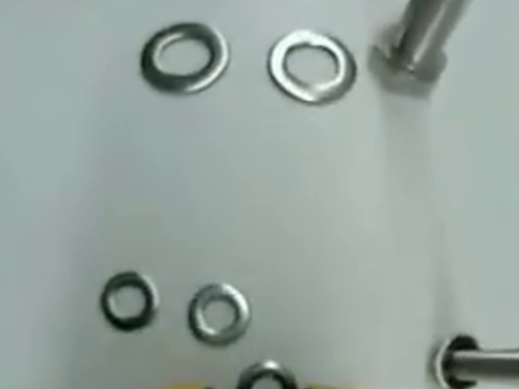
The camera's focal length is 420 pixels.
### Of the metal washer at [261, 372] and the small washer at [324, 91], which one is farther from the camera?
small washer

